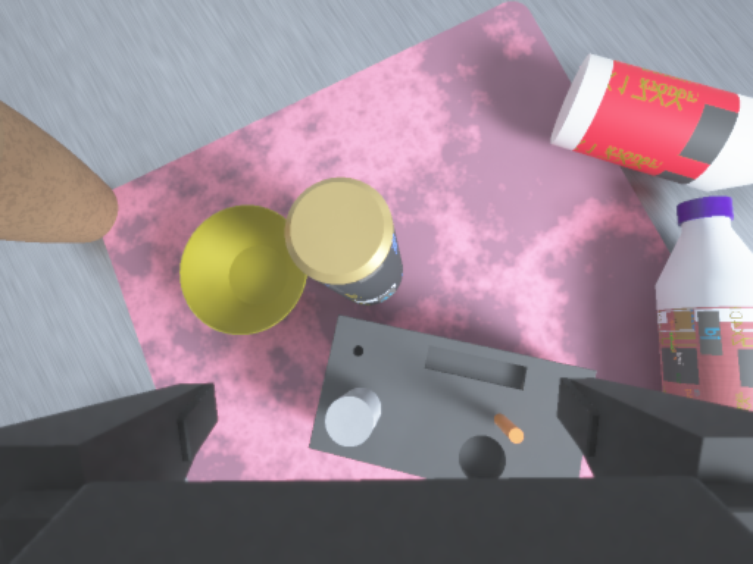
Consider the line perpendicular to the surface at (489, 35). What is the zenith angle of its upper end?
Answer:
approximately 0 degrees
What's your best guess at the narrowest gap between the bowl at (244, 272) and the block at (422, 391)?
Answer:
approximately 3.5 centimetres
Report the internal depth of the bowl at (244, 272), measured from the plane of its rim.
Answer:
approximately 3.0 centimetres
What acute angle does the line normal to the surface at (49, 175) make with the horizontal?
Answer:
approximately 6 degrees
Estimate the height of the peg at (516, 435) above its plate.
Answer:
approximately 4.5 centimetres
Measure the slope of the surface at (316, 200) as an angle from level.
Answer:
approximately 0 degrees
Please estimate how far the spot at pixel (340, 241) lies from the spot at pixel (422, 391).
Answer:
approximately 11.3 centimetres
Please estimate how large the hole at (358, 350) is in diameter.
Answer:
approximately 0.7 centimetres
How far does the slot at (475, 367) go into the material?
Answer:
approximately 0.6 centimetres
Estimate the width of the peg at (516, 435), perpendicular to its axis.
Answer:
approximately 0.7 centimetres
